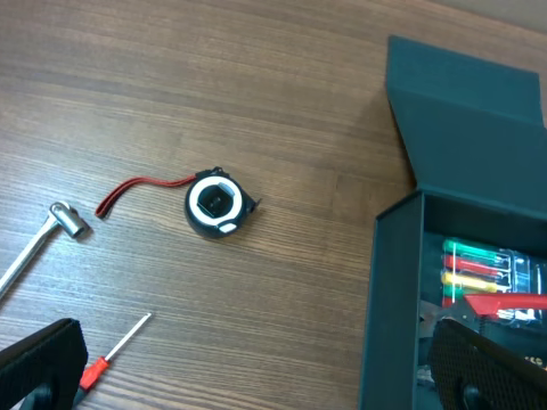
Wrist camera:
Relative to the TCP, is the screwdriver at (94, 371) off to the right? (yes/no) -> no
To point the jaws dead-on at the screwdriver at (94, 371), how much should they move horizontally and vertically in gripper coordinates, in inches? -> It's 5.1in to the left and 6.7in down.
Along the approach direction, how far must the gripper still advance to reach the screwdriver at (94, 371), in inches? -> The screwdriver at (94, 371) is 5.1in ahead.
